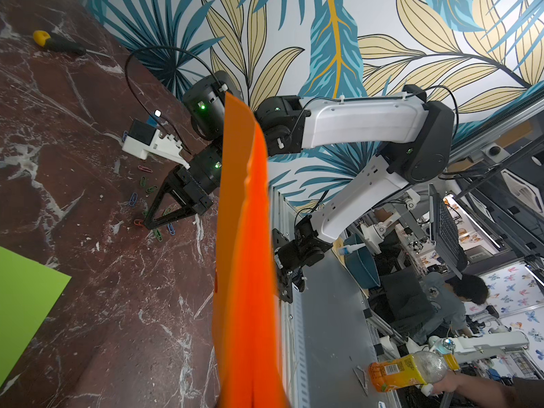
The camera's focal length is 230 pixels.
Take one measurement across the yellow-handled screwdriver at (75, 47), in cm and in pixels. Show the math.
Real span ≈ 15.9 cm
Edges: (33, 37), (110, 56)
Span in the image = sqrt((110 - 33)^2 + (56 - 37)^2) = 79 px
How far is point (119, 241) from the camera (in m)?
0.332
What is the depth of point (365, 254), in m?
1.032
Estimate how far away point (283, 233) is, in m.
0.721
